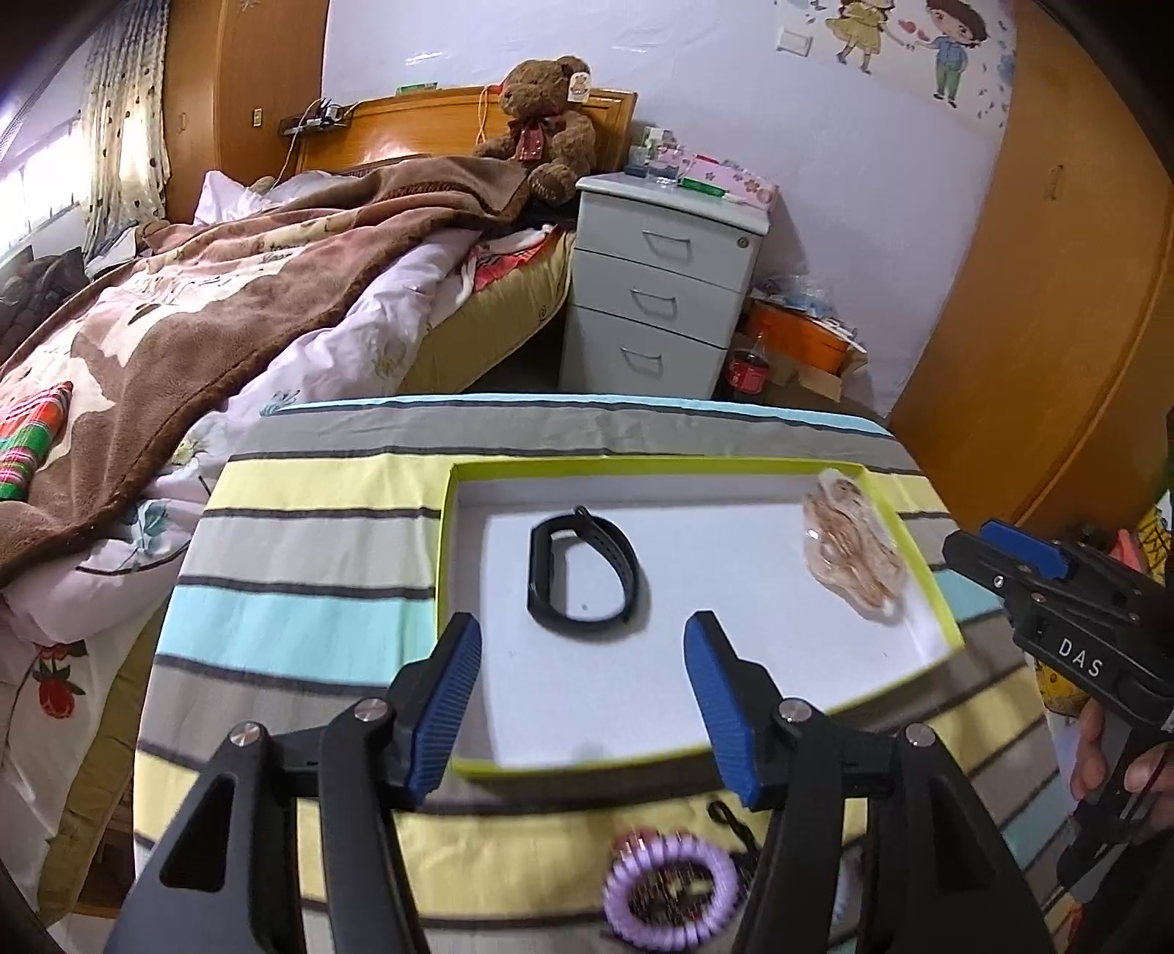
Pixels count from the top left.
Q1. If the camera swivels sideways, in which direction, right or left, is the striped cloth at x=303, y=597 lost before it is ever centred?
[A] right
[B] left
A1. [A]

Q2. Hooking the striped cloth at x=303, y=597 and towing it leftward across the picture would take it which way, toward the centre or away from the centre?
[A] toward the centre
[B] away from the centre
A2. [B]

